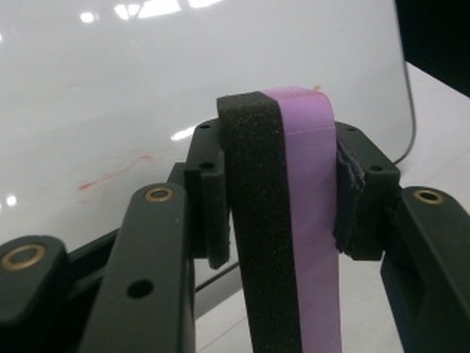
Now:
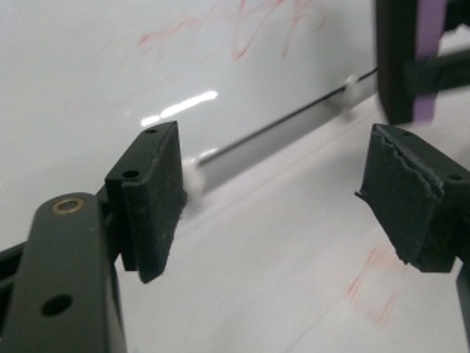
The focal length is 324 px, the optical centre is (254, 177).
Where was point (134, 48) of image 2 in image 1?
[76, 199]
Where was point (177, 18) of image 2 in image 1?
[133, 157]
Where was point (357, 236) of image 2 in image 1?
out of view
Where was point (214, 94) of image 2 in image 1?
hidden
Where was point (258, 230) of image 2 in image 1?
out of view
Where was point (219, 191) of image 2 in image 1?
hidden
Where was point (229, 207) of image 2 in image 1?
out of view
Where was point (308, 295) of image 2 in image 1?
out of view
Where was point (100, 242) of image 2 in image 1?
on the gripper
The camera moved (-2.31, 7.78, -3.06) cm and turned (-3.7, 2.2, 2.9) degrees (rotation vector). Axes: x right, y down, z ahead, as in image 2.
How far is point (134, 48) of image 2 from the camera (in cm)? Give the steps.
In image 1: (76, 199)
Lens distortion: small
Without the rotation = (76, 199) rotated by (3.7, -2.2, -2.9) degrees = (61, 188)
Shift in y = 188 - 48 = 140 px
Pixels from centre = 188 - 177 = 11 px
Depth = (focal length * move down - pixels from centre * move ahead) / shift = (324 * 7.78 - 11 * (-3.06)) / 140 = (2520.72 - (-33.66)) / 140 = 2554.38 / 140 = 18.2 cm
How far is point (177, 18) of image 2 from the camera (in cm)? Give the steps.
In image 1: (133, 157)
Lens distortion: small
Without the rotation = (133, 157) rotated by (3.7, -2.2, -2.9) degrees = (116, 142)
Shift in y = 142 - 18 = 124 px
Pixels from centre = 142 - 177 = -35 px
Depth = (focal length * move down - pixels from centre * move ahead) / shift = (324 * 7.78 - (-35) * (-3.06)) / 124 = (2520.72 - 107.1) / 124 = 2413.62 / 124 = 19.5 cm
